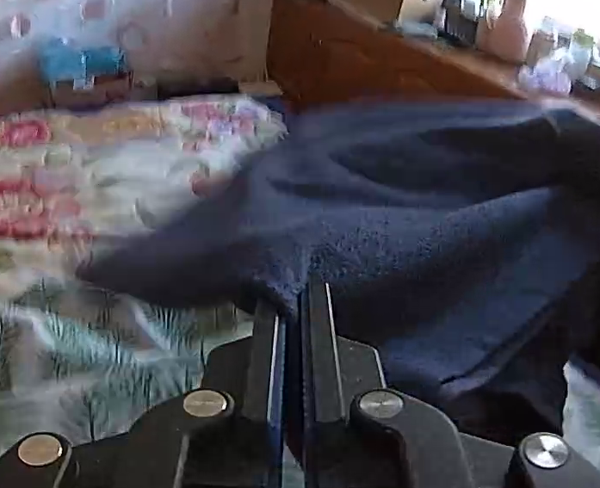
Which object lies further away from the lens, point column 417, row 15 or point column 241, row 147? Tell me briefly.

Point column 417, row 15, by depth.

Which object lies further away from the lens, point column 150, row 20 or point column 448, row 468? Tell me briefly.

Point column 150, row 20, by depth.

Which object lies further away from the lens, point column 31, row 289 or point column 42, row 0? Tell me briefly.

Point column 42, row 0, by depth.

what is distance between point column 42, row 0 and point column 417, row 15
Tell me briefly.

Estimated: 4.4ft.

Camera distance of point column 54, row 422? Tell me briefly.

That's 1.1ft.

